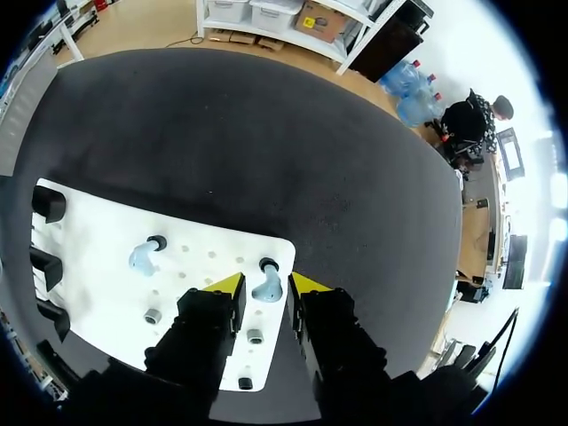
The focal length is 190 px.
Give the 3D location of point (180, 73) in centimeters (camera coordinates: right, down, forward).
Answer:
(-9.4, -13.6, 13.7)

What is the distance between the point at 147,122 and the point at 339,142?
179 mm

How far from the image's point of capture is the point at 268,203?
0.143 m

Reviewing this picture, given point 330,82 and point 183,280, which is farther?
point 330,82

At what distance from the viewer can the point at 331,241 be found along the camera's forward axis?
152 millimetres

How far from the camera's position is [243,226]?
0.452 feet

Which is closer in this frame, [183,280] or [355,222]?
[183,280]

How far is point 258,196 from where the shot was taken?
0.142m

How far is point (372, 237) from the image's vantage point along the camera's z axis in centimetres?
16.2

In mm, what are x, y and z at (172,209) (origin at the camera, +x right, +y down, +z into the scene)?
(-75, 2, 127)

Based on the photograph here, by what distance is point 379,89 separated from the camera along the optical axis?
123.5 cm

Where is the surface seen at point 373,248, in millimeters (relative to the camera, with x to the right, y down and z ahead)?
(98, 41, 162)

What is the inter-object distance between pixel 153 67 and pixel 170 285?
0.218 m

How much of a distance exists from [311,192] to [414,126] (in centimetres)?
179.3

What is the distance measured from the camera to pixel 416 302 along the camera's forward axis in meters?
0.174

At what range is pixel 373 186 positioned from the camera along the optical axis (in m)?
0.169

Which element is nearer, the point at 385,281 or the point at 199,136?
the point at 199,136

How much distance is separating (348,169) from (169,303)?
190 millimetres

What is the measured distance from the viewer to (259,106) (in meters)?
0.151

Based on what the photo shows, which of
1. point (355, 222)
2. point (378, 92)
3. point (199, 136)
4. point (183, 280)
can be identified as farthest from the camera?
point (378, 92)

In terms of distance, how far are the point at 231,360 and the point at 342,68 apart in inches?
64.42

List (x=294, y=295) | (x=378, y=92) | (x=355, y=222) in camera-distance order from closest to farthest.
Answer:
(x=294, y=295)
(x=355, y=222)
(x=378, y=92)

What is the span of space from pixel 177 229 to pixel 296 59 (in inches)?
58.86
